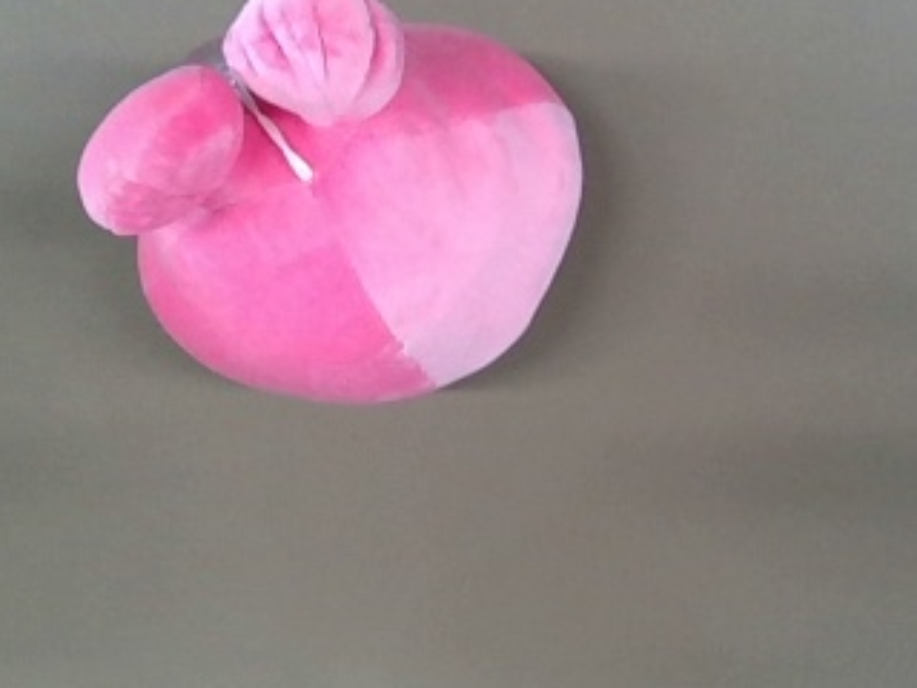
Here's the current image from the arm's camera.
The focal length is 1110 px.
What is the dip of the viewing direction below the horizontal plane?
about 73°
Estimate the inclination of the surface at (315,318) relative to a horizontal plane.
about 28°
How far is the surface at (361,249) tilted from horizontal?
about 20°
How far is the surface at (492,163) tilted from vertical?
about 43°
